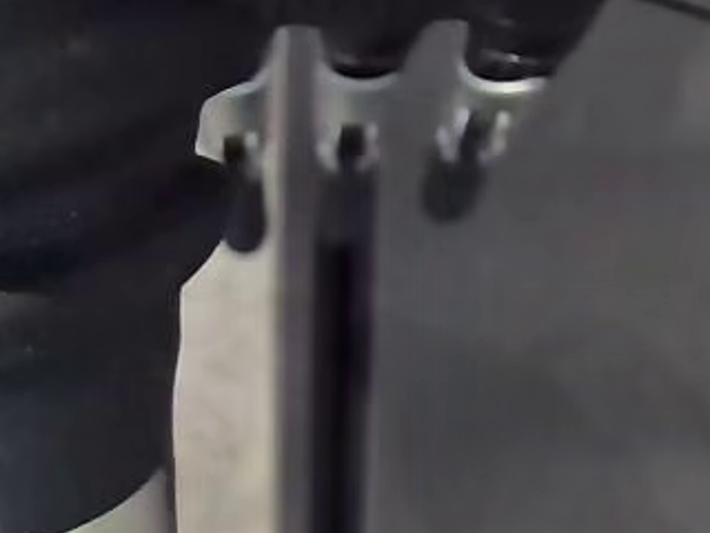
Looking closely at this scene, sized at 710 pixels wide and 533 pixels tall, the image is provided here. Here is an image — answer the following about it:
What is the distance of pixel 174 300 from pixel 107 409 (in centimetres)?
1.3

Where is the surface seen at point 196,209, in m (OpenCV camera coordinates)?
(-0.016, -0.006, 0.065)

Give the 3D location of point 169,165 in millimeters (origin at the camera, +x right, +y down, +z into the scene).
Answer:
(-17, -9, 60)

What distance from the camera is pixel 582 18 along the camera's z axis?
9.5 centimetres

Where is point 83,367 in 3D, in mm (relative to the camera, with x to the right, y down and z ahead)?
(-26, 9, 60)

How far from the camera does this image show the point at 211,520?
242 mm

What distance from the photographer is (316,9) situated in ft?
0.266

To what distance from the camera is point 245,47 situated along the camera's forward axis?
64 mm

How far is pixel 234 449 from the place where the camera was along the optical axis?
244mm

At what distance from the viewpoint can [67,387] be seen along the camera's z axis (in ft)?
0.197

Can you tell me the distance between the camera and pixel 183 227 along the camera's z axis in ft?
0.211

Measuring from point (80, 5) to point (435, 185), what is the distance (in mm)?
135

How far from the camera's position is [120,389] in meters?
0.065

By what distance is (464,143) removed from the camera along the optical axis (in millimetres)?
154
